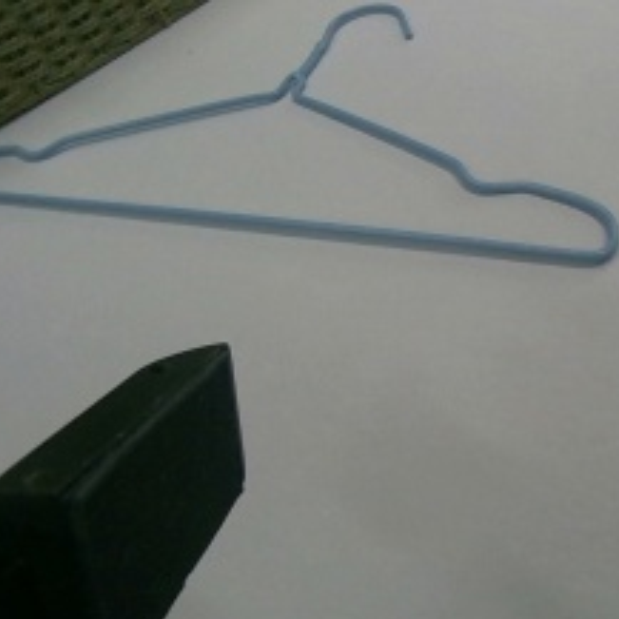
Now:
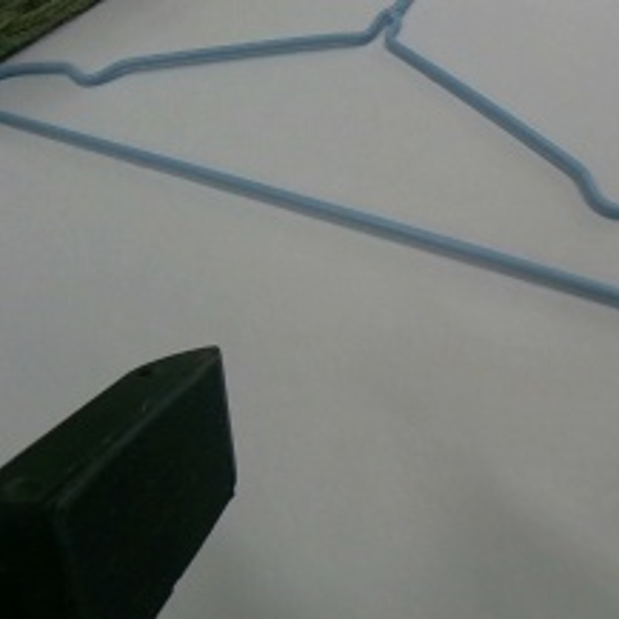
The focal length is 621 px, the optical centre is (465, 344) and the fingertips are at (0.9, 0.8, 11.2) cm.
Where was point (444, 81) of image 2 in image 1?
[342, 118]
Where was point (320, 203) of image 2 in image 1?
[238, 217]
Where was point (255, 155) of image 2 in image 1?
[181, 191]
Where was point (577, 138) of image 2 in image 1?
[452, 142]
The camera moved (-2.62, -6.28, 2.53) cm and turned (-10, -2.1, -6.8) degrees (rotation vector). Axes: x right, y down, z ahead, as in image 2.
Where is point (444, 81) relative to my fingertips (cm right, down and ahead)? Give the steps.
Match in image 1: (342, 118)
Lens distortion: small
Without the rotation = (342, 118) rotated by (10, 2.1, 6.8) degrees = (392, -26)
Parallax in y = -26 - 81 = -107 px
Pixels from centre = -26 - 344 = -370 px
Depth = (focal length · move down - pixels from centre · move ahead) / parallax = (621 · (-6.28) - (-370) · 2.53) / (-107) = (-3899.88 - (-936.1)) / (-107) = -2963.78 / (-107) = 27.7 cm
Right of the camera = (x - centre x) · depth / focal length = (444 - 465) · 27.7 / 621 = -0.9 cm
Down from the camera = (y - centre y) · depth / focal length = (81 - 344) · 27.7 / 621 = -11.7 cm
Offset = (right, down, depth) - fingertips = (-0.9, -11.7, 27.7) - (0.9, 0.8, 11.2) = (-1.8, -12.5, 16.5) cm
If I closed now, would that point be between the fingertips? no
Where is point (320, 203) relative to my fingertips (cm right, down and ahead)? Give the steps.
Match in image 1: (238, 217)
Lens distortion: small
Without the rotation = (238, 217) rotated by (10, 2.1, 6.8) degrees = (275, 75)
Parallax in y = 75 - 203 = -128 px
Pixels from centre = 75 - 344 = -269 px
Depth = (focal length · move down - pixels from centre · move ahead) / parallax = (621 · (-6.28) - (-269) · 2.53) / (-128) = (-3899.88 - (-680.57)) / (-128) = -3219.31 / (-128) = 25.2 cm
Right of the camera = (x - centre x) · depth / focal length = (320 - 465) · 25.2 / 621 = -5.9 cm
Down from the camera = (y - centre y) · depth / focal length = (203 - 344) · 25.2 / 621 = -5.7 cm
Offset = (right, down, depth) - fingertips = (-5.9, -5.7, 25.2) - (0.9, 0.8, 11.2) = (-6.8, -6.5, 14.0) cm
If I closed now, would that point be between the fingertips? no
